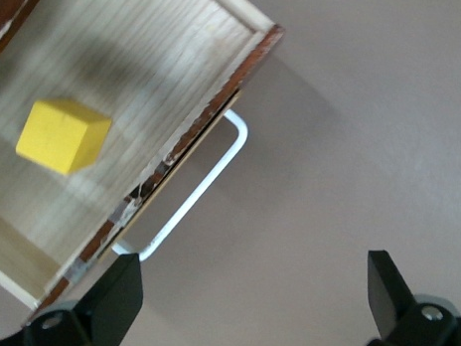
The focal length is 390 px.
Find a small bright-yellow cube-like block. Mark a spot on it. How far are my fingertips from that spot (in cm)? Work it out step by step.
Where the fingertips would meet: pixel (255, 259), depth ≈ 16.4 cm
Small bright-yellow cube-like block: pixel (65, 132), depth ≈ 32.0 cm
Ahead = object depth - fingertip depth = 32.0 - 16.4 = 15.6 cm
Right of the fingertips ≈ -16.9 cm
Down from the fingertips ≈ -4.8 cm
Total distance = sqrt(ahead^2 + right^2 + down^2) = sqrt(15.6^2 + (-16.9)^2 + (-4.8)^2) = 23.5 cm
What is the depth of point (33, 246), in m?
0.37
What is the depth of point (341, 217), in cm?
47.6
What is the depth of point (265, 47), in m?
0.29
